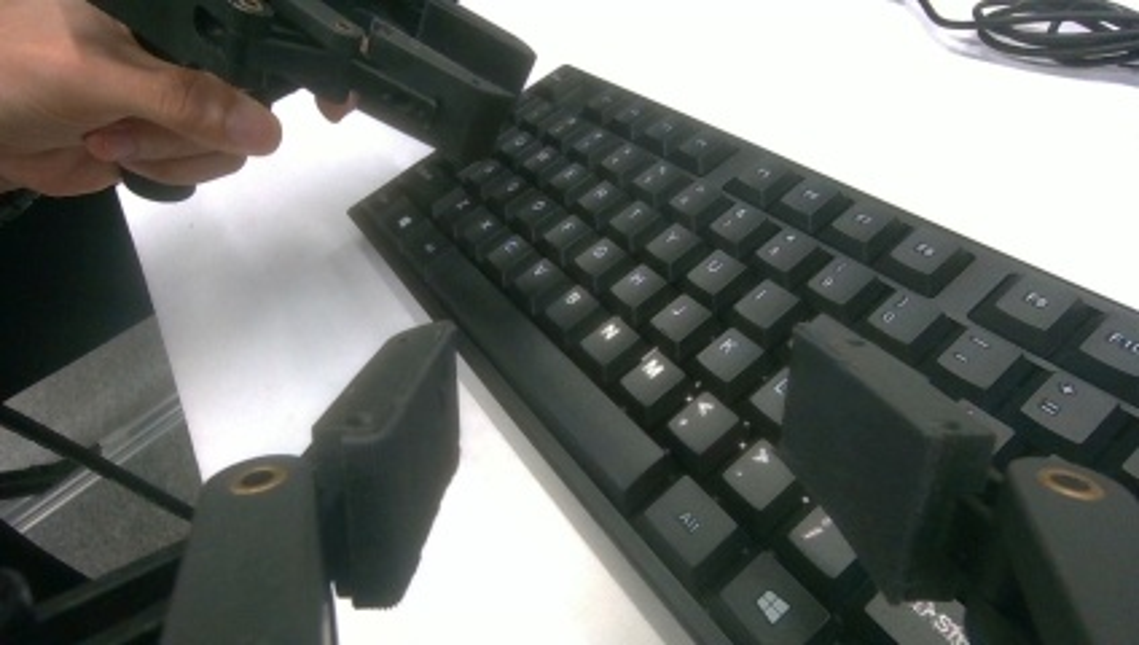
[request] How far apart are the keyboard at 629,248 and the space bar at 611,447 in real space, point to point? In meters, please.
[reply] 0.072 m.
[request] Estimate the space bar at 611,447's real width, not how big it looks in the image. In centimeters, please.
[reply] 1.7 cm.
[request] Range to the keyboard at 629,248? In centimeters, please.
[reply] 19.4 cm.
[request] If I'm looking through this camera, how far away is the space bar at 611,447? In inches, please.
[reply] 5.9 in.
